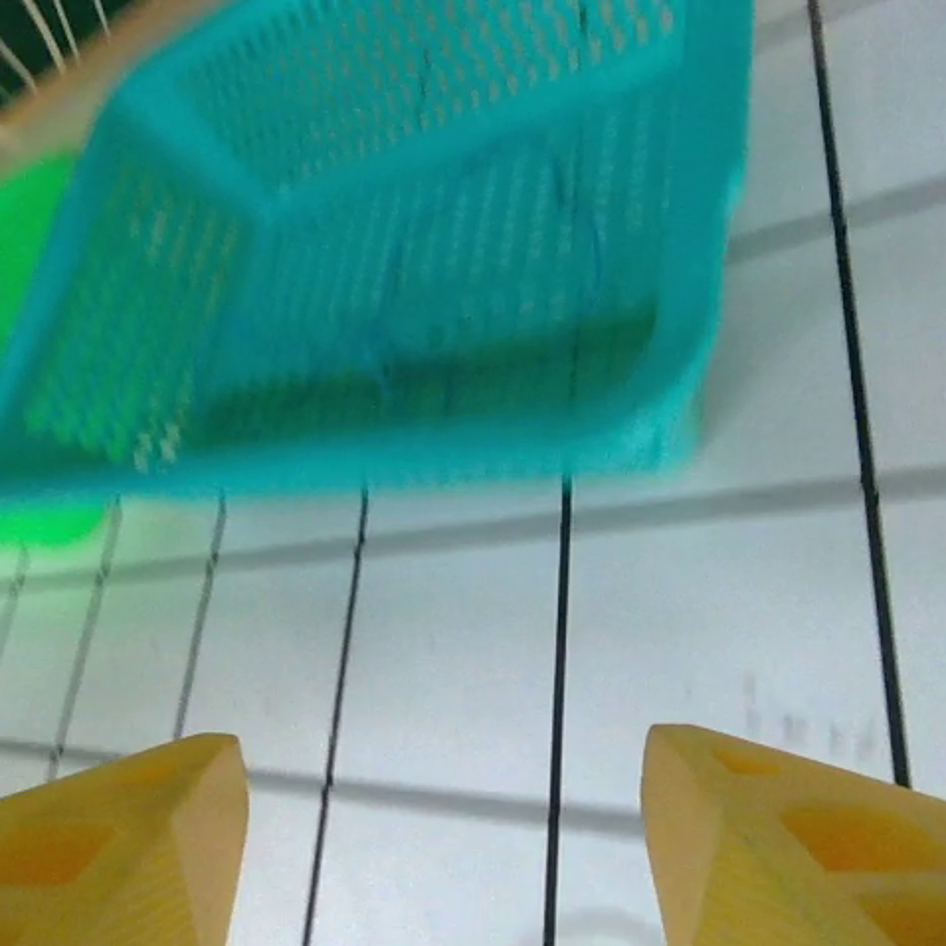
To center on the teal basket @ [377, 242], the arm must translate left.
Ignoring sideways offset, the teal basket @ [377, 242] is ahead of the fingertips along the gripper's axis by 35.9 cm.
